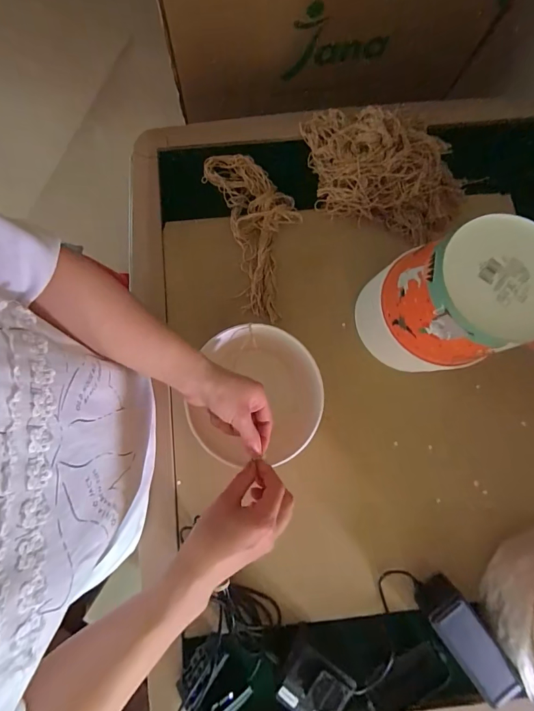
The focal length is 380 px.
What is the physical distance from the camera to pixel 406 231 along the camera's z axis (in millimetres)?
609

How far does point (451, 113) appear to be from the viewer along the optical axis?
0.639 metres

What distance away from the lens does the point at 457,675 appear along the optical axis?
0.585m

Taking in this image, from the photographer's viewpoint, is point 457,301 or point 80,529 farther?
point 457,301

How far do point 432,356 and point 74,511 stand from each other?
40.4 cm

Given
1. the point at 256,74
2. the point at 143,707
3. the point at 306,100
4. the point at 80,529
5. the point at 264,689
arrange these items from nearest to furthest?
the point at 80,529 → the point at 264,689 → the point at 256,74 → the point at 306,100 → the point at 143,707

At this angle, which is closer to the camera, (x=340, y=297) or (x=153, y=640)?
(x=153, y=640)

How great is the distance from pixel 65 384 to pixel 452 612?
0.538 meters

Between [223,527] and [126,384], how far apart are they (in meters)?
0.179

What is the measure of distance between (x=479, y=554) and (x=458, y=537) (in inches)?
1.26

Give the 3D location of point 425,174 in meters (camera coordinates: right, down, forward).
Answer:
(0.234, -0.277, 0.543)

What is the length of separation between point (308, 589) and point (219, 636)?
130mm

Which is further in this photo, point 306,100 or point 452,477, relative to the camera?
point 306,100

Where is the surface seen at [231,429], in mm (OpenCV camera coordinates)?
(-43, 76, 467)

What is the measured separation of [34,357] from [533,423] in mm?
671

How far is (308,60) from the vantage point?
27.45 inches

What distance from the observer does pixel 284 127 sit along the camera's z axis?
614 mm

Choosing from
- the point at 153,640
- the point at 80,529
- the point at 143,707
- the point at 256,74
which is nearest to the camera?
the point at 80,529

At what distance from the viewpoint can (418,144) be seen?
1.739 feet

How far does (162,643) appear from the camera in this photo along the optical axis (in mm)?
368

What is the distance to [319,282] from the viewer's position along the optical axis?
2.007ft

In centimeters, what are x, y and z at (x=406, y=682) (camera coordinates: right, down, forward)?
(17.5, 40.3, 57.7)

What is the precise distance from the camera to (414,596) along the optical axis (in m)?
0.591
